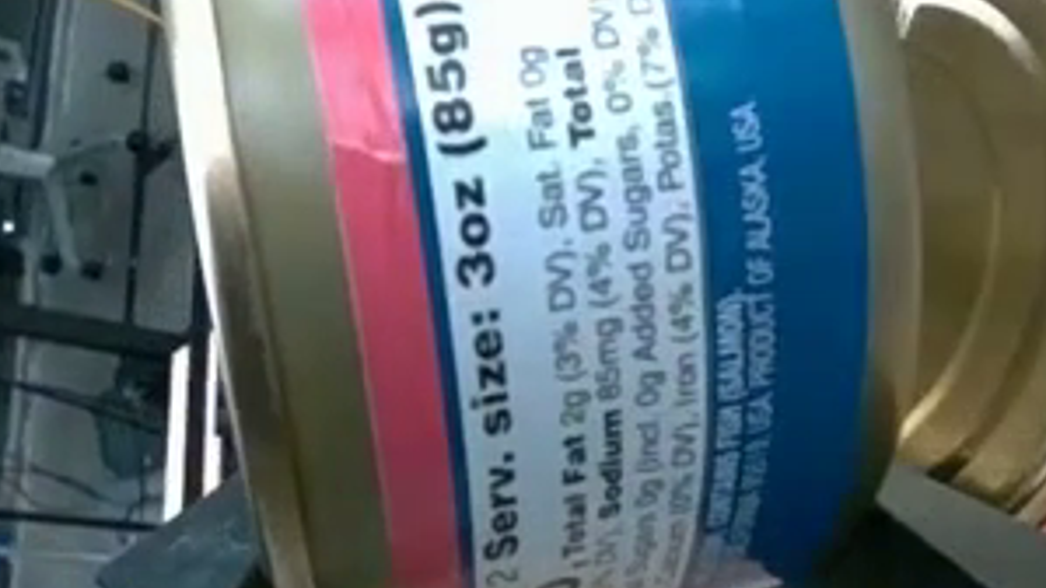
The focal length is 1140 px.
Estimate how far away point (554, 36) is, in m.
0.069
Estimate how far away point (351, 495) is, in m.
0.071
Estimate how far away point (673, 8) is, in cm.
7.1
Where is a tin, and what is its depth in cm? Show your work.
Pixel: (536, 36)
Edges: (199, 218), (901, 93)
Size in pixels = sqrt((901 - 199)**2 + (218 - 93)**2) = 713 px
True size ~ 4.5 cm
Distance from the camera = focal length * true size / size in pixels = 1140 * 4.5 / 713 = 7.2 cm
